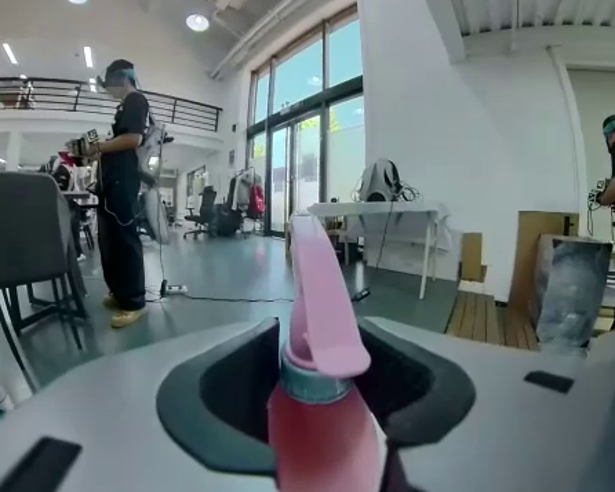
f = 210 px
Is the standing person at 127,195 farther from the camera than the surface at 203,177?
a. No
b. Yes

a

